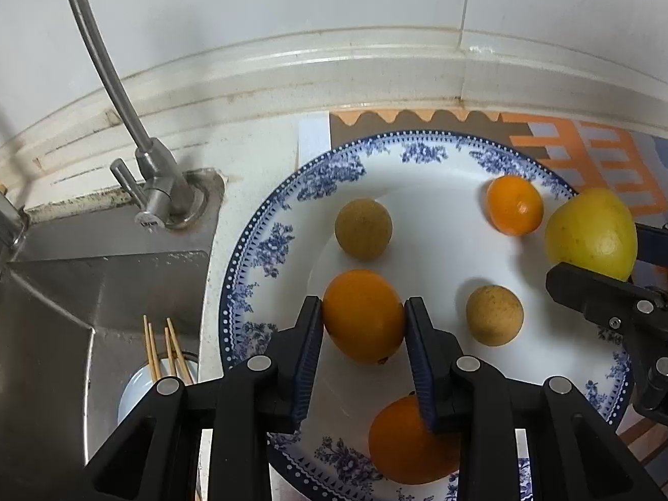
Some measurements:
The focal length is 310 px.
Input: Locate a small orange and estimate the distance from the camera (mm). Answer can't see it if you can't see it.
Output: (515, 204), 146 mm
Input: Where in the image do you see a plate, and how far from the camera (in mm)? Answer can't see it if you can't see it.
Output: (286, 237), 154 mm
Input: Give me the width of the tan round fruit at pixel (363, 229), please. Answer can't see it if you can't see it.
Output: Probably around 27 mm.
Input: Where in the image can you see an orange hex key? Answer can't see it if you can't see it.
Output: can't see it
